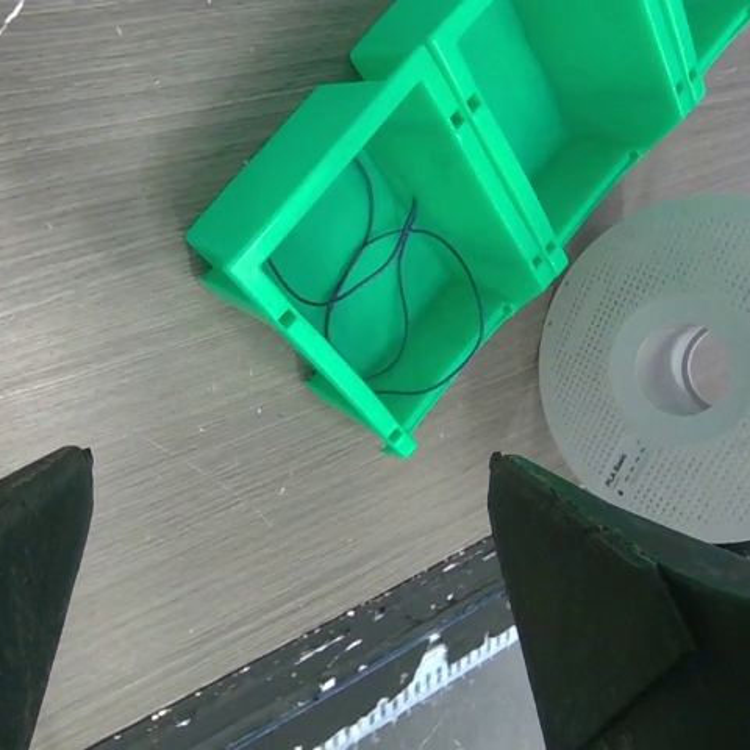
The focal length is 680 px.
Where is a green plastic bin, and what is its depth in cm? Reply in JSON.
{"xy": [283, 225], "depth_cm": 25.5}
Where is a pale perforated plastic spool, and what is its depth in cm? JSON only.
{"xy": [721, 264], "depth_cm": 37.1}
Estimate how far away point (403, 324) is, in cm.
40.1
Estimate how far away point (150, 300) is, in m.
0.32
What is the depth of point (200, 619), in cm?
40.2
